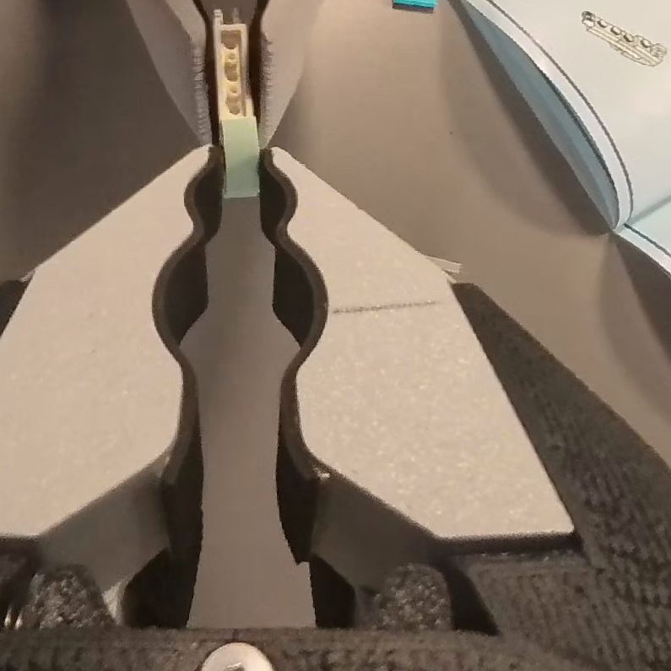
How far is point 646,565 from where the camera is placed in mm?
71

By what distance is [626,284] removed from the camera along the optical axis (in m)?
0.260

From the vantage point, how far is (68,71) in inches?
8.81

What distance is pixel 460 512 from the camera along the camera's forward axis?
73 mm

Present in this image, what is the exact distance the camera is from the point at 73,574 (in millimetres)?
63

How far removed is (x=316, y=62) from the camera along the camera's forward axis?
0.794 feet

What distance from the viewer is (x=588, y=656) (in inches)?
2.54

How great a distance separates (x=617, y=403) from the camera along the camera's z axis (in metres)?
0.256

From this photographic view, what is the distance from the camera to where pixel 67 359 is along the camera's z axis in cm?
8.2
